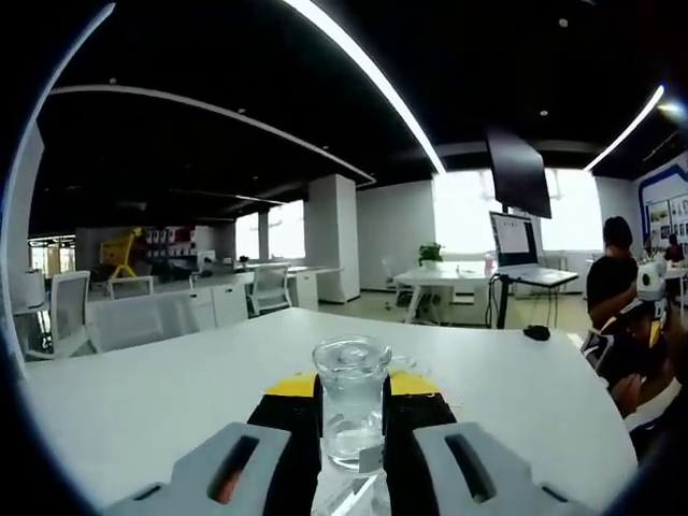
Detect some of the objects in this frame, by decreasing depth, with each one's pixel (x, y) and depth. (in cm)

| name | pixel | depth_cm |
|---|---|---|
| green potted plant | [429, 253] | 275.8 |
| white office chair | [270, 292] | 253.1 |
| white desk | [447, 274] | 222.5 |
| silver laptop | [514, 235] | 78.4 |
| black monitor | [519, 178] | 68.0 |

